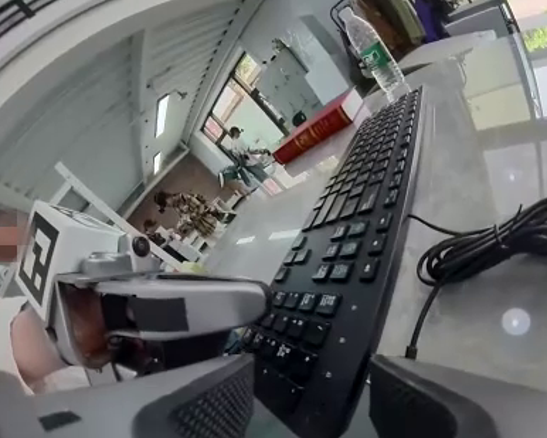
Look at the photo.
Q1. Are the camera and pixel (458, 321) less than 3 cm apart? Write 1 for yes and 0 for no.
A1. 0

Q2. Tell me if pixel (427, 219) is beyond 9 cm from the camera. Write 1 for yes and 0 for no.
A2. 1

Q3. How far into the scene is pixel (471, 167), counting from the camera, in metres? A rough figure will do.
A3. 0.13 m.

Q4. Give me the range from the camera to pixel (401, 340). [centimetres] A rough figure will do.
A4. 8 cm.

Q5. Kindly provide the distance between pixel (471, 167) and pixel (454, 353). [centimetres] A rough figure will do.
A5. 14 cm.

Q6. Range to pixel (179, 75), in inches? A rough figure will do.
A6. 133 in.

